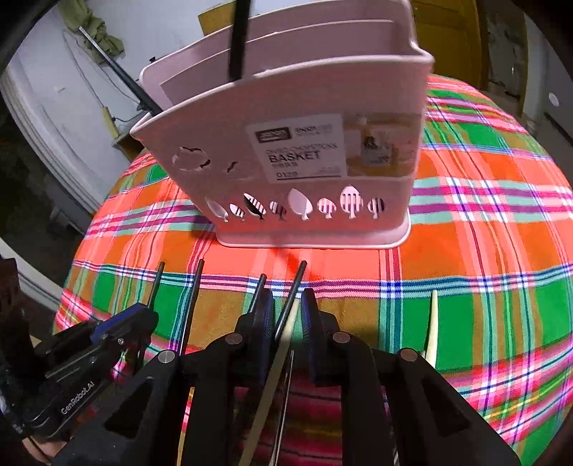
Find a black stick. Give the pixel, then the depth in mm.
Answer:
(294,292), 130 mm

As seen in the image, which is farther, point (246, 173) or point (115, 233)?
point (115, 233)

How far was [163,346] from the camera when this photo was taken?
0.440ft

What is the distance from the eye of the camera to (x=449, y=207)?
0.410 feet

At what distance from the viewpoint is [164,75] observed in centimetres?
10.0

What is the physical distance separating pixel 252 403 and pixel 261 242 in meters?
0.11

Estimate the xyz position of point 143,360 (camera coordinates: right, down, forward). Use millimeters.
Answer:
(-114, 97, 132)

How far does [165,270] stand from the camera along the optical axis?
171mm

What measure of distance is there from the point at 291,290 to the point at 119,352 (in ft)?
0.43

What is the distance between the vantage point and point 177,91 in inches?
4.07

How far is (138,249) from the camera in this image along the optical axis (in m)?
0.20

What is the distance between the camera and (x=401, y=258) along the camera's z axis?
0.396 feet

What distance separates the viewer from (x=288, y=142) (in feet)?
0.28

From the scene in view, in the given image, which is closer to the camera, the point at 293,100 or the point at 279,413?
the point at 293,100

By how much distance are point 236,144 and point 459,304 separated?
14.4cm

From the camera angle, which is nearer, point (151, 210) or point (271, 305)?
point (271, 305)

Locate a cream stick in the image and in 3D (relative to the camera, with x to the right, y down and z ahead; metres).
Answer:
[282, 344], at (-0.001, 0.058, 0.114)

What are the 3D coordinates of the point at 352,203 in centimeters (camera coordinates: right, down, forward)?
(3.6, -2.0, 11.3)

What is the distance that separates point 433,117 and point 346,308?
0.757ft
